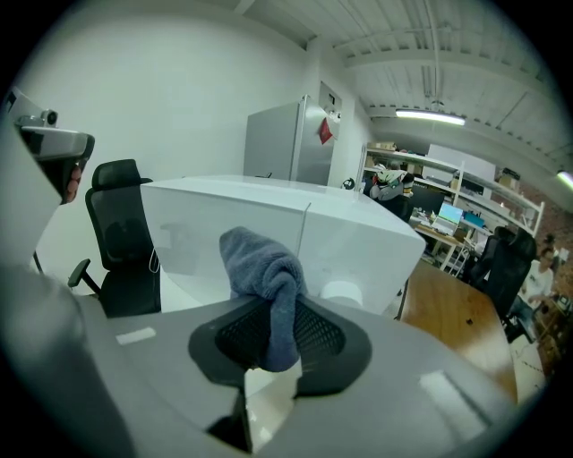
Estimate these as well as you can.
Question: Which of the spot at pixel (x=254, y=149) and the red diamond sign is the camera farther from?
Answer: the spot at pixel (x=254, y=149)

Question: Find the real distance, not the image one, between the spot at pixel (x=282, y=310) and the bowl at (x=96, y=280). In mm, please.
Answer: not visible

